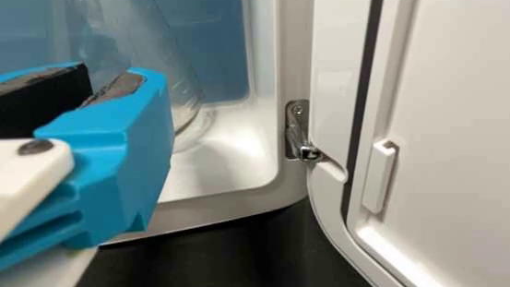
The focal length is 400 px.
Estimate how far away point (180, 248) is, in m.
0.218
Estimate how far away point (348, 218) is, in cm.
18.3
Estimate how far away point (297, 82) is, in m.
0.178
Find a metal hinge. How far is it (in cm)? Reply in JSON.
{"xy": [300, 149], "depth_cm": 18.3}
